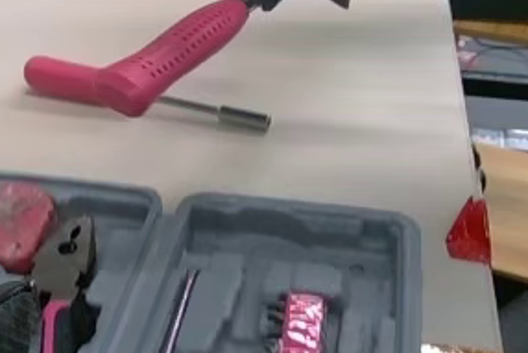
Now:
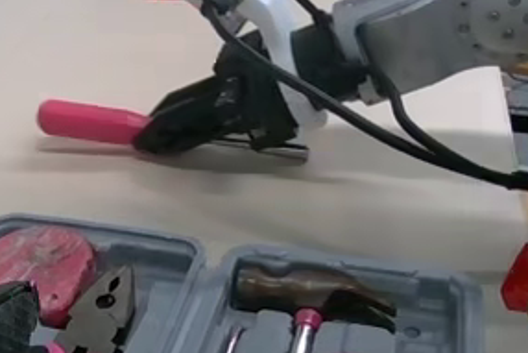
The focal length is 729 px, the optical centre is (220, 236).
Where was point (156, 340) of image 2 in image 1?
[116, 283]
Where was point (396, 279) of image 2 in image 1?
[341, 222]
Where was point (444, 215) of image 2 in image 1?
[392, 163]
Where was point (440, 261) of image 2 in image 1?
[388, 206]
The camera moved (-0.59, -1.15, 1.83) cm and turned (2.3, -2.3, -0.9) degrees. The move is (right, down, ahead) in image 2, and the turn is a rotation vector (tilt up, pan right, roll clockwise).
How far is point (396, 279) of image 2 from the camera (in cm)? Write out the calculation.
Match in image 1: (341, 222)
Lens distortion: small
With the camera's turn undone = (341, 222) rotated by (-2.3, 2.3, 0.9) degrees = (371, 253)
Disparity in y = 253 − 279 = -26 px
Pixels from centre = 253 − 236 = 17 px
Depth = (focal length × move down − pixels from centre × move ahead) / disparity = (729 × (-1.15) − 17 × 1.83) / (-26) = (-838.35 − 31.11) / (-26) = -869.46 / (-26) = 33.4 cm
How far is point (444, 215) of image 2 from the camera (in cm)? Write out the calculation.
Match in image 1: (392, 163)
Lens distortion: small
With the camera's turn undone = (392, 163) rotated by (-2.3, 2.3, 0.9) degrees = (424, 195)
Disparity in x = 424 − 444 = -20 px
Pixels from centre = 424 − 220 = 204 px
Depth = (focal length × move right − pixels from centre × move ahead) / disparity = (729 × (-0.59) − 204 × 1.83) / (-20) = (-430.11 − 373.32) / (-20) = -803.43 / (-20) = 40.2 cm
